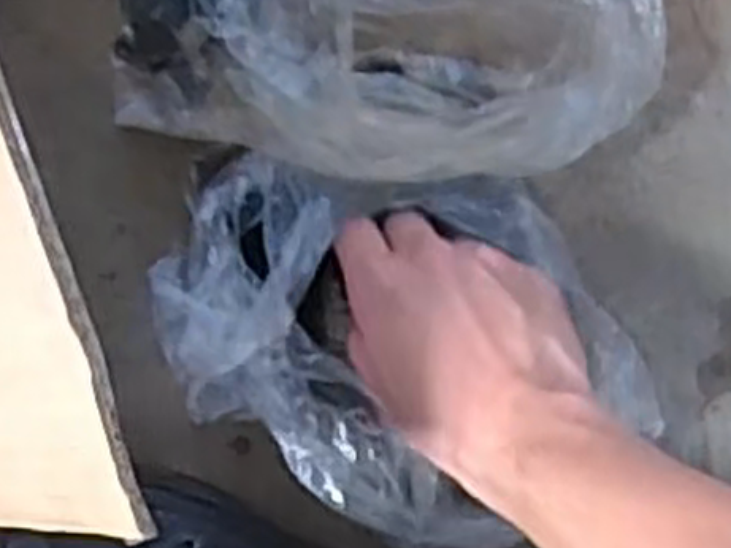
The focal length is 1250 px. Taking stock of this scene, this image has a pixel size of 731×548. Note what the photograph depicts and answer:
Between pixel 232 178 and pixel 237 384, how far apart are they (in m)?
0.085

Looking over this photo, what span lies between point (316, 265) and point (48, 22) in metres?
0.179

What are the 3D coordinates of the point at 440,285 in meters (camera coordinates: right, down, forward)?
(0.028, 0.004, 0.464)

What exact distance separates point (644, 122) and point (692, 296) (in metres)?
0.084

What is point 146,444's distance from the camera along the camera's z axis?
22.66 inches

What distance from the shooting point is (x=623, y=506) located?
1.162 ft

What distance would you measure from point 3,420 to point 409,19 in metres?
0.276

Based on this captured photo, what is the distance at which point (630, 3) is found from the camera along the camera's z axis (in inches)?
21.35

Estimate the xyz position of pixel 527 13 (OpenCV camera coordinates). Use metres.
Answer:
(0.073, -0.117, 0.562)

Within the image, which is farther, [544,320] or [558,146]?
[558,146]

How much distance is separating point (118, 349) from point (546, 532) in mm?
268

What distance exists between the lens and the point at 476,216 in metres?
0.539

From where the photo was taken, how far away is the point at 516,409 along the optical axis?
16.49 inches

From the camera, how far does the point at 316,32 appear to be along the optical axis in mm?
493

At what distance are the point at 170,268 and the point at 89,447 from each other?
168 mm

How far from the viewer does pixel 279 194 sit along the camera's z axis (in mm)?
510

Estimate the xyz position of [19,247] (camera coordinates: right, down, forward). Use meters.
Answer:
(-0.095, -0.007, 0.347)

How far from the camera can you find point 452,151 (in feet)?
1.698

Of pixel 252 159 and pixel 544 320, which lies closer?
pixel 544 320

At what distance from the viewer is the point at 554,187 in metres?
0.569
